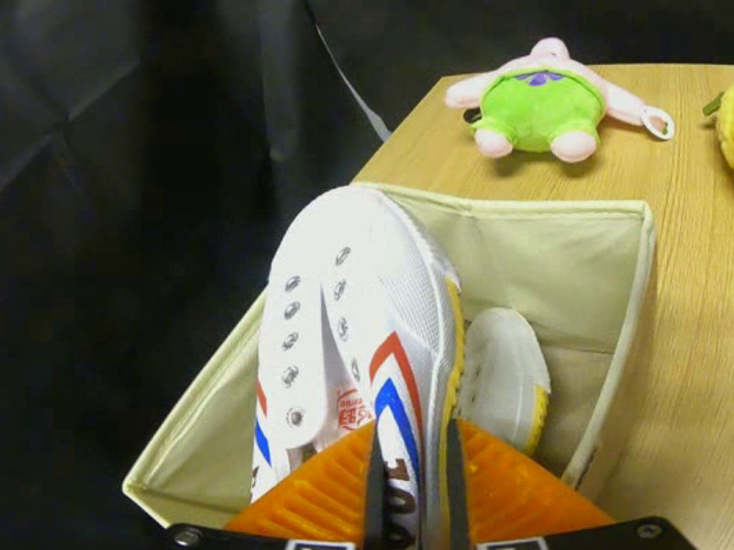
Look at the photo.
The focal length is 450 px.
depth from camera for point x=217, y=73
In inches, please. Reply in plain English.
Approximately 30.3 inches.

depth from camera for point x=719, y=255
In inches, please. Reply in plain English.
Approximately 11.4 inches.

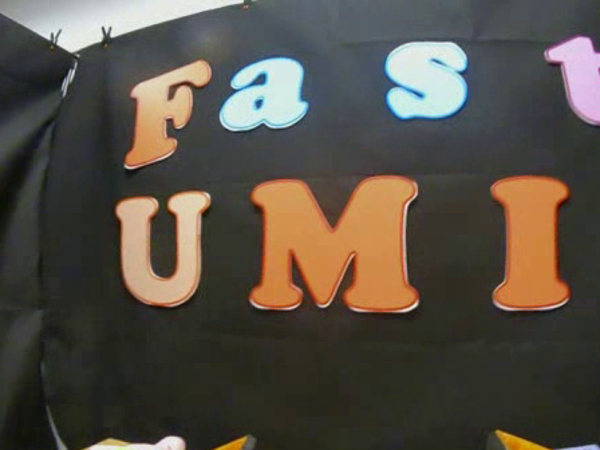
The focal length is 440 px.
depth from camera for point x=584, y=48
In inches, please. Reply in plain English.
Approximately 30.7 inches.

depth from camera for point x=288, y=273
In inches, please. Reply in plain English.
Approximately 36.0 inches.

